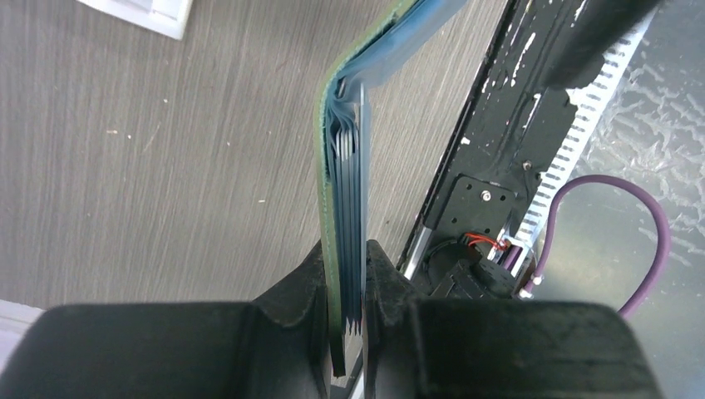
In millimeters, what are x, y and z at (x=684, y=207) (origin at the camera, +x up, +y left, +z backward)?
(-6, -371, -396)

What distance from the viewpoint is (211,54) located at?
13.54 inches

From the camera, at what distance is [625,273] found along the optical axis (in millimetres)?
422

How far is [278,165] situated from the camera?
37.9 centimetres

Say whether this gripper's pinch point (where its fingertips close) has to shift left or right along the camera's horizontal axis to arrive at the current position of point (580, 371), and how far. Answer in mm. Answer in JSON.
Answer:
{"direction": "right", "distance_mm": 22}

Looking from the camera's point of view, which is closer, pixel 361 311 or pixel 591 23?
pixel 361 311

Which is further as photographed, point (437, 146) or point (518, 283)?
point (518, 283)

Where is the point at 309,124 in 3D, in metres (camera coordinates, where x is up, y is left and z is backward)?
(0.079, 0.043, -0.366)

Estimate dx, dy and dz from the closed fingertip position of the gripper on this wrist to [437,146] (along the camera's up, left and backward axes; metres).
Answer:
(0.075, -0.092, -0.226)

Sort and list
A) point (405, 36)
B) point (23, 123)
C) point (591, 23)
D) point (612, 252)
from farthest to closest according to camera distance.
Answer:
point (612, 252) > point (23, 123) > point (591, 23) > point (405, 36)

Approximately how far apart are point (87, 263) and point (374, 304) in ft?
1.498

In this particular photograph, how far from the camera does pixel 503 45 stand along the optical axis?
1.128 ft

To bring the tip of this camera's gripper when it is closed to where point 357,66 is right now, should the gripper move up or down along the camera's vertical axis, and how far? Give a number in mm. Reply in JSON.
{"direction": "up", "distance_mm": 49}

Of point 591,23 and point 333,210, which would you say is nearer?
point 333,210

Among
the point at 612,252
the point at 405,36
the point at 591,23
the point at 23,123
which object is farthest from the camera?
the point at 612,252

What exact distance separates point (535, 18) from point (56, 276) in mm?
588

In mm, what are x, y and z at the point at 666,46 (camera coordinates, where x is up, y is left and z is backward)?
(151, -304, -345)

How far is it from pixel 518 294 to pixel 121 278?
47.0 centimetres

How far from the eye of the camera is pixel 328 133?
0.087m

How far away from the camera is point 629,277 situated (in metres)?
0.423

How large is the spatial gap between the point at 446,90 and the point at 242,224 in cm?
26.0

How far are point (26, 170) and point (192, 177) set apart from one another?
176 millimetres

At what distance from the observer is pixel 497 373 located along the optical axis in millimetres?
30

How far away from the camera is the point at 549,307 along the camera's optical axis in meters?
0.034

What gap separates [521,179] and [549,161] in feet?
0.109

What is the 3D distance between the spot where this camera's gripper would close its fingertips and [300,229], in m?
0.259

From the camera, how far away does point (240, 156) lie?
1.231 feet
